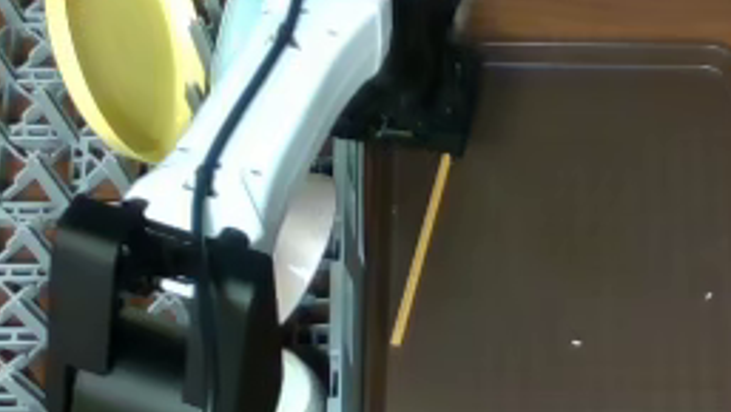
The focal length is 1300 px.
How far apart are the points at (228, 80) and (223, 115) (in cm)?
2.3
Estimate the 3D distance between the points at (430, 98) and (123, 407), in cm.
32.9
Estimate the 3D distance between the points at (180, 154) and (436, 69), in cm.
27.1
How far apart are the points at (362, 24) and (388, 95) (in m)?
0.162
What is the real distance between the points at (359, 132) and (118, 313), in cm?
30.5
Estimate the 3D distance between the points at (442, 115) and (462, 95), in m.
0.018
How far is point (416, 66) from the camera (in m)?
0.778
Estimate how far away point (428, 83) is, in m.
0.804
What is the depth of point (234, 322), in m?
0.537
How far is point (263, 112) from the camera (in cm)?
58.9
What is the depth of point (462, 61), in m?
0.832
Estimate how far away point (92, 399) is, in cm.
57.9
